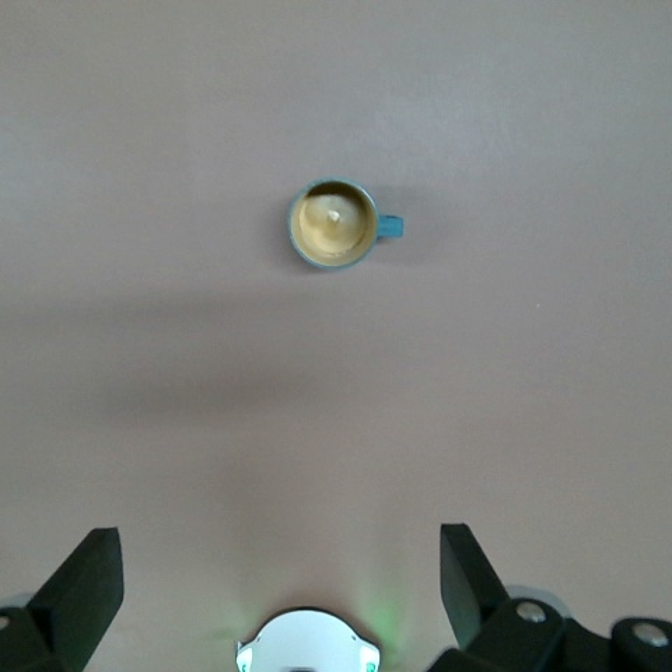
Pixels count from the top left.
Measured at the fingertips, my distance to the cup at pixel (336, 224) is 44.6 cm.
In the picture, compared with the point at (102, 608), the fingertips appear higher.
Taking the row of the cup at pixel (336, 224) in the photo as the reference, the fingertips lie below it.
